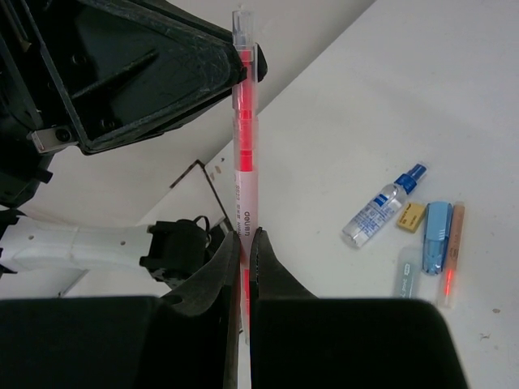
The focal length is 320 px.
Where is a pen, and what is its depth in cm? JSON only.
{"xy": [446, 296], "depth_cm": 32.6}
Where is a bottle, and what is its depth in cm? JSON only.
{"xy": [392, 198], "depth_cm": 38.7}
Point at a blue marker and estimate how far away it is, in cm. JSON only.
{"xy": [439, 214], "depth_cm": 36.0}
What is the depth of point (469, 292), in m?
0.318
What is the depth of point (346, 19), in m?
0.660
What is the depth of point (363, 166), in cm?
46.4
